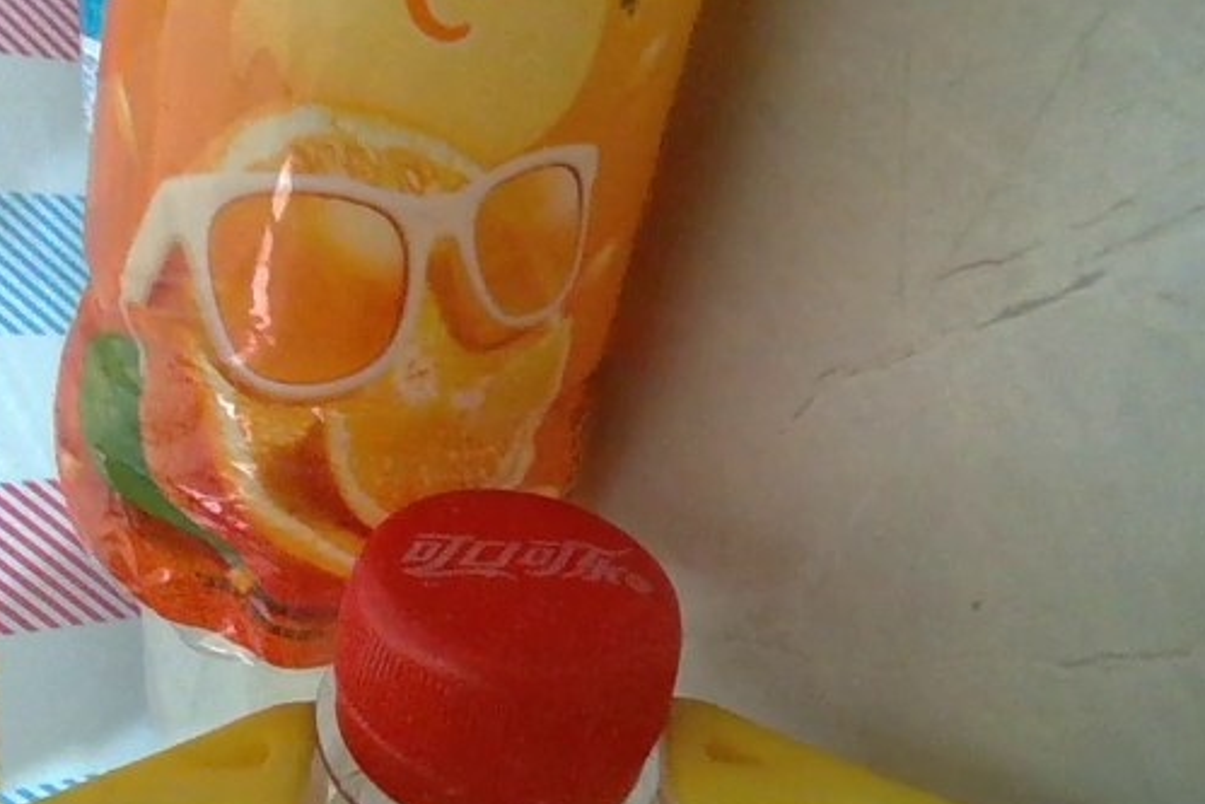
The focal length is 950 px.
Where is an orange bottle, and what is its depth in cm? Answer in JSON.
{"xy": [402, 179], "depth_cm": 7.7}
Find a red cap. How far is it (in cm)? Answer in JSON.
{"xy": [508, 667], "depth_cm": 7.3}
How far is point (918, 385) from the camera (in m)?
0.083
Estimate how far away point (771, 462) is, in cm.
9.9
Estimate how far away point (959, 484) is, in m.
0.080
